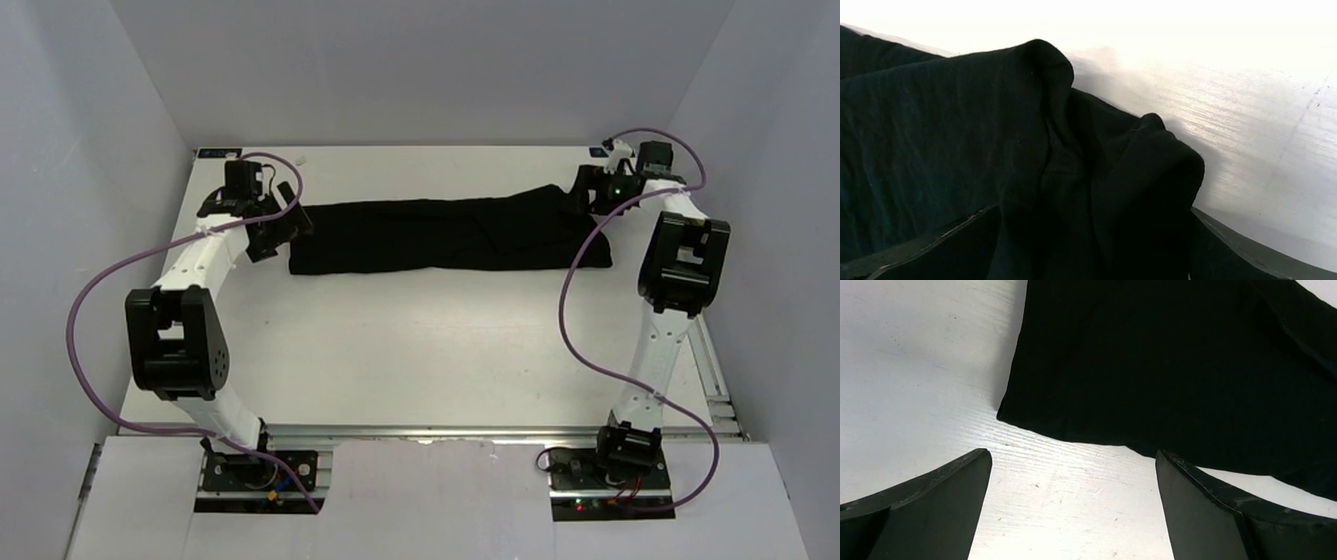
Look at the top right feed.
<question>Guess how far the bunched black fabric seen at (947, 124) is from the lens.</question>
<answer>15.9 cm.</answer>
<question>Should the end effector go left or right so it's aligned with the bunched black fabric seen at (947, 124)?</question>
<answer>Left.</answer>
